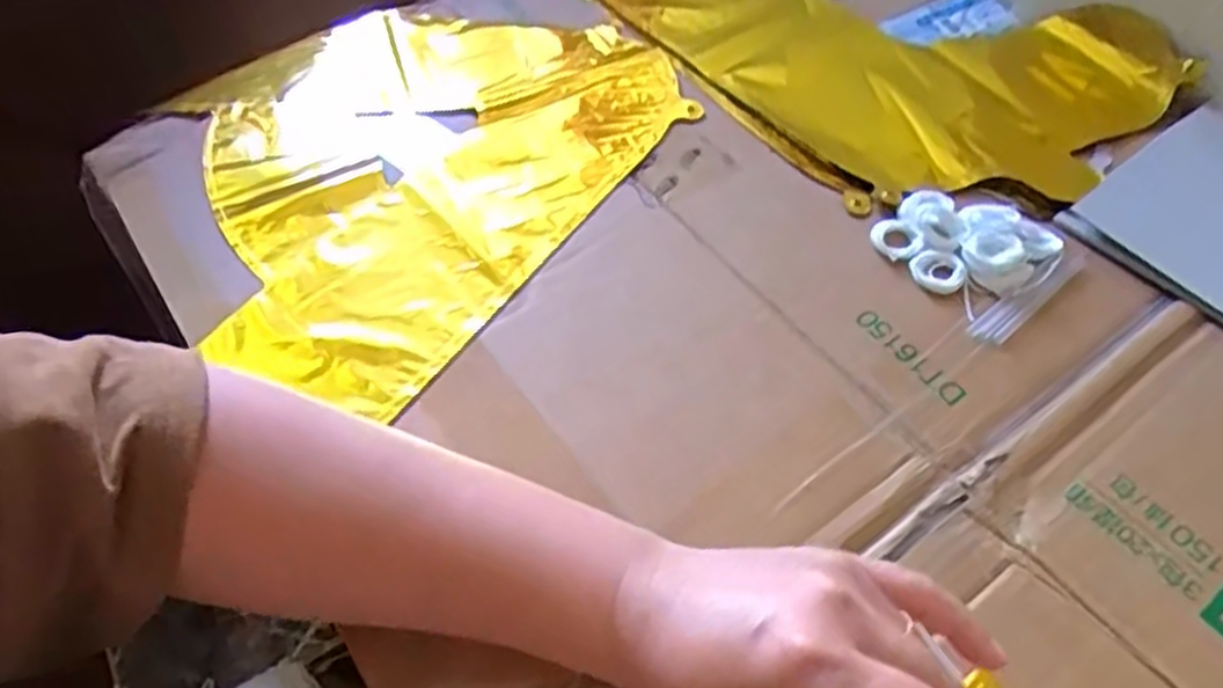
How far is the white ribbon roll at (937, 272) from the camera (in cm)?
42.7
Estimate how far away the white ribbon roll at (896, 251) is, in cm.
44.1
